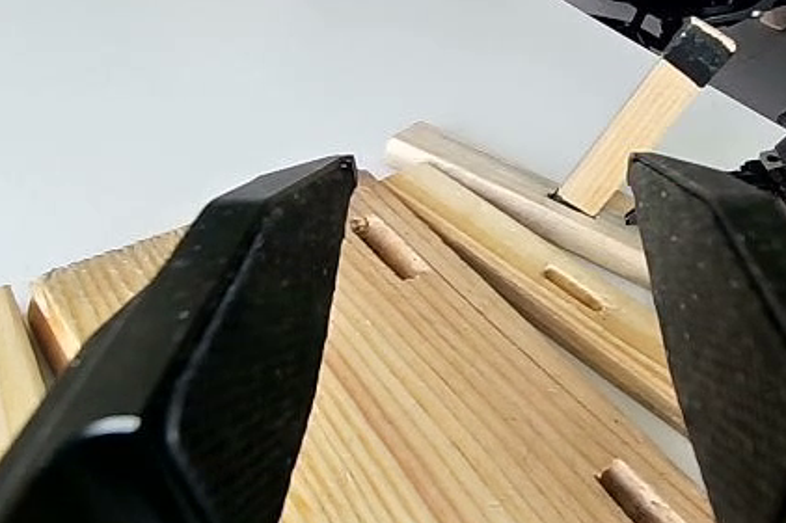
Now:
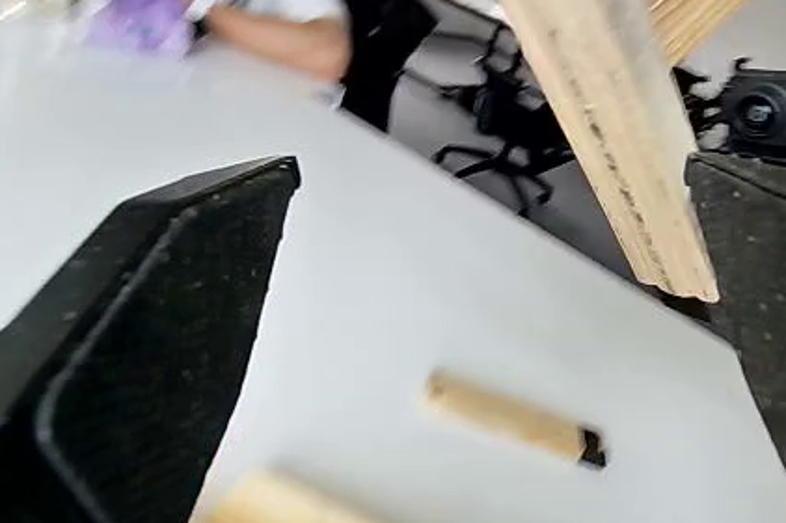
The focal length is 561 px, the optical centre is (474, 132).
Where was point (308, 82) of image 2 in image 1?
out of view
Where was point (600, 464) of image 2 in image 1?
hidden
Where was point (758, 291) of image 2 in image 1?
on the gripper
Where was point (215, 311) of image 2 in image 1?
on the gripper
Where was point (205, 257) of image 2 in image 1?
on the gripper
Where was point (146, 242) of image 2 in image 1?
on the gripper
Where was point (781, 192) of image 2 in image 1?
on the gripper
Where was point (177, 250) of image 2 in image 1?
on the gripper
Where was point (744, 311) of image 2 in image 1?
on the gripper
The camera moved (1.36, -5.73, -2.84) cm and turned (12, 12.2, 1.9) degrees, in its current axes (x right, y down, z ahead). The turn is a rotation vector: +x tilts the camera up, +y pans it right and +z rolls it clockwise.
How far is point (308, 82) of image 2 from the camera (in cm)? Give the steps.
Same point in image 1: out of view, so can't triangulate
Depth ≈ 93.2 cm
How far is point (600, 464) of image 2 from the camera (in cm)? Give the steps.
Same point in image 1: hidden, so can't triangulate
Depth ≈ 36.3 cm
